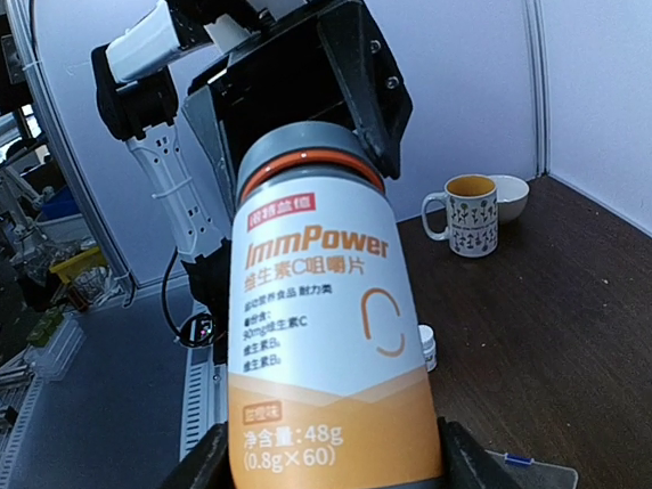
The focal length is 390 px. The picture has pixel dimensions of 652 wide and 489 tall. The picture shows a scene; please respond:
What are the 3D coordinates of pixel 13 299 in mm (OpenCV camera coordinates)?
(-2787, 502, 2642)

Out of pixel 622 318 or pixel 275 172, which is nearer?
pixel 275 172

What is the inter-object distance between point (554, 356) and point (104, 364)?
715mm

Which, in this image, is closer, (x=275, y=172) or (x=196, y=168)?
(x=275, y=172)

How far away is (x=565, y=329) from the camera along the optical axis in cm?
44.6

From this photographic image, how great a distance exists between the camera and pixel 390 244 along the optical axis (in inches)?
3.84

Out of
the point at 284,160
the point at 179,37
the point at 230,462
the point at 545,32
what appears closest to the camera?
the point at 230,462

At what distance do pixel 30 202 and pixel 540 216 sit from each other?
146.0 cm

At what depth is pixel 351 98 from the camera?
12.8 cm

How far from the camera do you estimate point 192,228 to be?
1.674ft

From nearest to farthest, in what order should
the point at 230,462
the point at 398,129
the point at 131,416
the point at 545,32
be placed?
1. the point at 230,462
2. the point at 398,129
3. the point at 131,416
4. the point at 545,32

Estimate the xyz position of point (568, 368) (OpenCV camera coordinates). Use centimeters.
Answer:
(29.8, 15.5, 39.7)

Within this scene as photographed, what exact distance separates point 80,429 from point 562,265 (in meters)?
0.815

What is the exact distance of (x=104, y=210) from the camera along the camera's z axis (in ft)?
2.290

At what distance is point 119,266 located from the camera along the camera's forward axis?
751 millimetres

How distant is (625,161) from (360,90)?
73.8 cm

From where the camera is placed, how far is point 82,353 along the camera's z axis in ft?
2.079

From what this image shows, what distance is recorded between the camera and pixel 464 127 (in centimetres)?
78.3

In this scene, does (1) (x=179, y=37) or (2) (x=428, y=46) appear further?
(2) (x=428, y=46)

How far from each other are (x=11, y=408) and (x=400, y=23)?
1033 millimetres

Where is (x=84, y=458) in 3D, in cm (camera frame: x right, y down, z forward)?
(-34.7, 31.0, 42.3)

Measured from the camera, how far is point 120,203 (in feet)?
2.299

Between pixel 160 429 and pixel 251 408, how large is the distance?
493 millimetres
